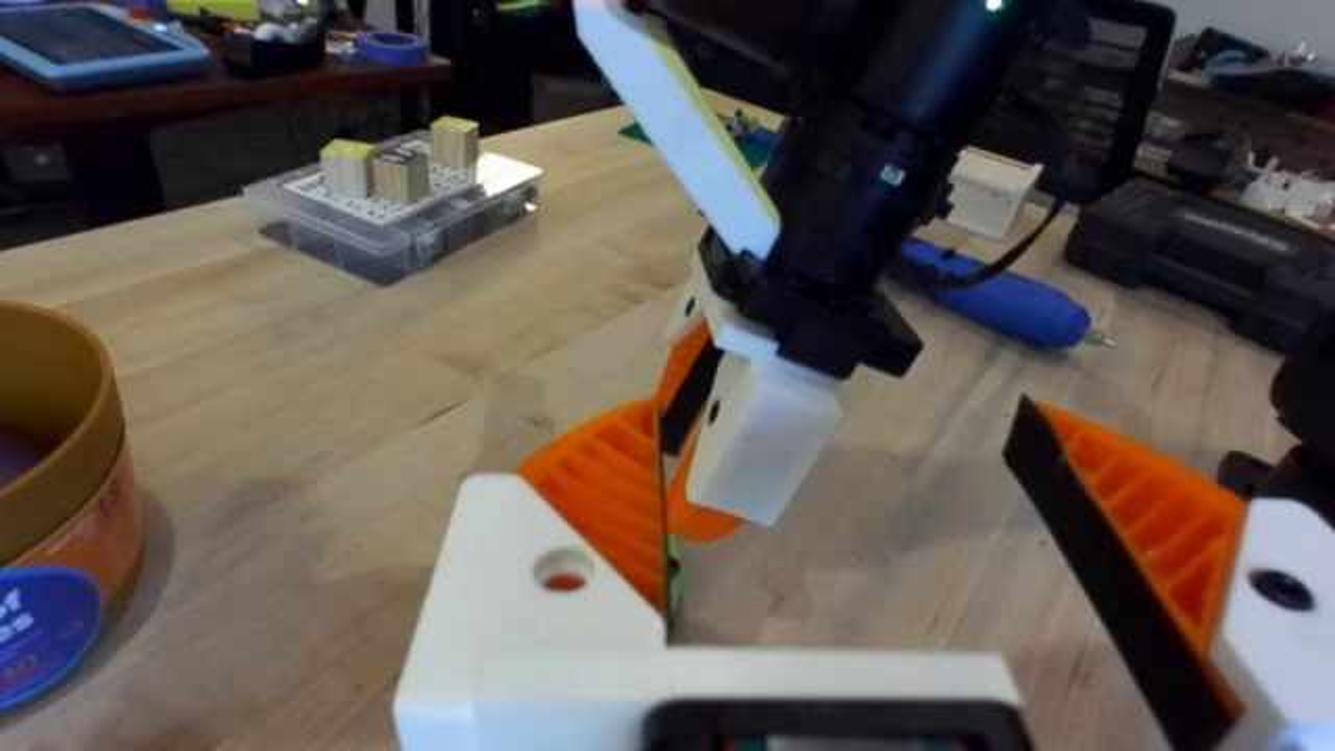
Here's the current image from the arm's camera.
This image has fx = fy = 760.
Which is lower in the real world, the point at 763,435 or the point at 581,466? The point at 763,435.
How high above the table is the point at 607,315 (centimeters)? Approximately 0.0 cm.
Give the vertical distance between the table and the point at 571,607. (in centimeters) Approximately 21.5 cm.
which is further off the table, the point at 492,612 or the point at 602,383 The point at 492,612.
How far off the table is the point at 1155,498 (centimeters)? Approximately 21.7 cm.
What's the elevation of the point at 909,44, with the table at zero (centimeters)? Approximately 24.3 cm.
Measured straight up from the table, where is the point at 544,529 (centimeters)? Approximately 21.2 cm.
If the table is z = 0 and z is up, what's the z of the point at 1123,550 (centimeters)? Approximately 21.5 cm.
